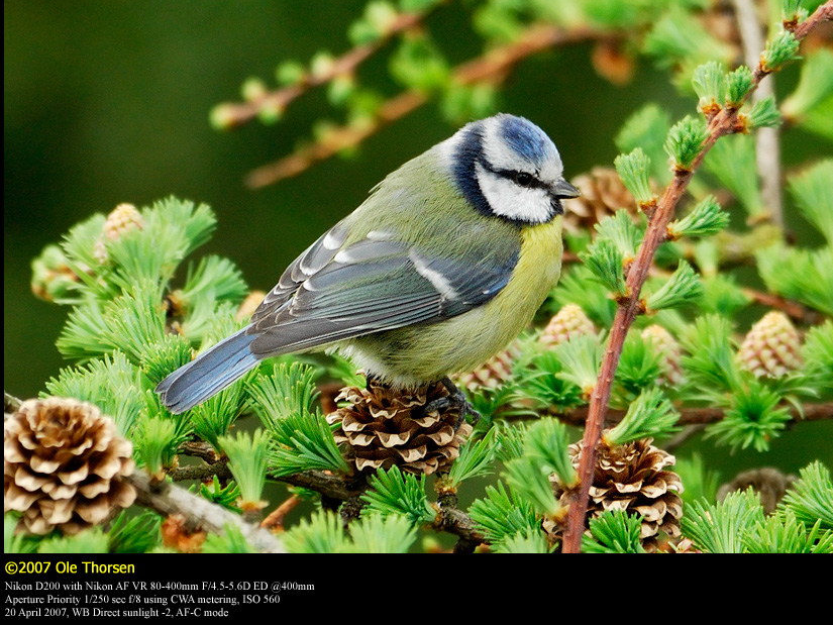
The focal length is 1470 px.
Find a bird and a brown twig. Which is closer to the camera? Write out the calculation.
Bird: at (413, 271), depth ≈ 41.6 cm
Brown twig: at (663, 220), depth ≈ 30.1 cm
Depths: 30.1 < 41.6
Closer to the camera: brown twig
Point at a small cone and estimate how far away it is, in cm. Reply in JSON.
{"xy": [634, 488], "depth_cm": 31.3}
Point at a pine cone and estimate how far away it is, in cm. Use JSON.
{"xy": [398, 429], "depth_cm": 33.3}
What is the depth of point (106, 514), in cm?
28.9
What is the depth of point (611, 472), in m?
0.32
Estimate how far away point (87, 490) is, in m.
0.29
